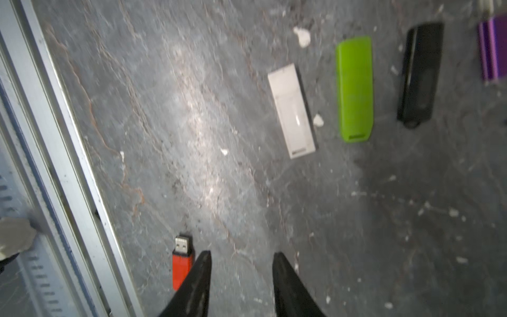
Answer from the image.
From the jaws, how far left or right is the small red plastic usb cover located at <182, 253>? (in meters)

left: 0.058 m

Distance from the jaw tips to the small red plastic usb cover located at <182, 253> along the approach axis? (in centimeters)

about 4.6 cm

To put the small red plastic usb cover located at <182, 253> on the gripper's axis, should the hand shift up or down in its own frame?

down

